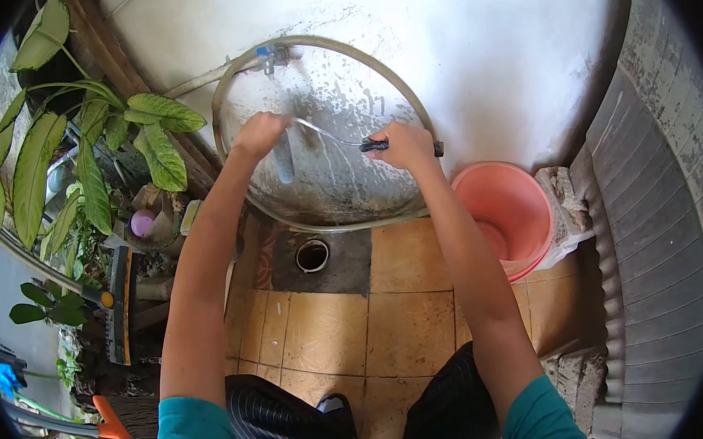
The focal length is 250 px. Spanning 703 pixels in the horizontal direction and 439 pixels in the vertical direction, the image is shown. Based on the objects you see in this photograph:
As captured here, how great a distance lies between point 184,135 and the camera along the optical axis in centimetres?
52.3

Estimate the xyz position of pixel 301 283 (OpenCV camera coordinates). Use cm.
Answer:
(-16.0, 20.6, 79.5)

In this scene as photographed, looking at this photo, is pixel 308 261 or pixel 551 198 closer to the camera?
pixel 551 198

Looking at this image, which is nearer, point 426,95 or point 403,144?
point 403,144

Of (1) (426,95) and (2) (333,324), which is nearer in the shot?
(1) (426,95)

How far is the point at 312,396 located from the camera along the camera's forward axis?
588 mm

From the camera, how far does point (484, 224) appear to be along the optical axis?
749 mm

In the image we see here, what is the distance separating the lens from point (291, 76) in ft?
1.42

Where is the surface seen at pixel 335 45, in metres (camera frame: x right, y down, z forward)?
(-0.025, -0.293, 0.353)

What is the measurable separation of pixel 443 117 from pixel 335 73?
0.796 feet

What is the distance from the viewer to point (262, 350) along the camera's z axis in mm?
686

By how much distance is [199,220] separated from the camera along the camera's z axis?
0.873 feet

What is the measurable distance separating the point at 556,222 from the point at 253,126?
0.70 metres

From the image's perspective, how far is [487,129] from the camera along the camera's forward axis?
0.50 metres

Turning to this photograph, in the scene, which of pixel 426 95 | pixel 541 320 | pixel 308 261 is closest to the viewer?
pixel 426 95

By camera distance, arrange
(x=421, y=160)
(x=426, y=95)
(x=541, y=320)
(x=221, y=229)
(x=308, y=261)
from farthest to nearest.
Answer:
(x=308, y=261) > (x=541, y=320) > (x=426, y=95) > (x=421, y=160) > (x=221, y=229)

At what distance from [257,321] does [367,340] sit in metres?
0.36

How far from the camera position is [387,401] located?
554mm

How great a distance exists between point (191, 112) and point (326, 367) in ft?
2.37

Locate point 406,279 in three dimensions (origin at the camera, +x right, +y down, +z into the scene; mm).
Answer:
(163, 177, 729)

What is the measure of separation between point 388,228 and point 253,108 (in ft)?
1.79

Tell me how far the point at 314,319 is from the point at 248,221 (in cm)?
40.2

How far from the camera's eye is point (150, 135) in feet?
1.17
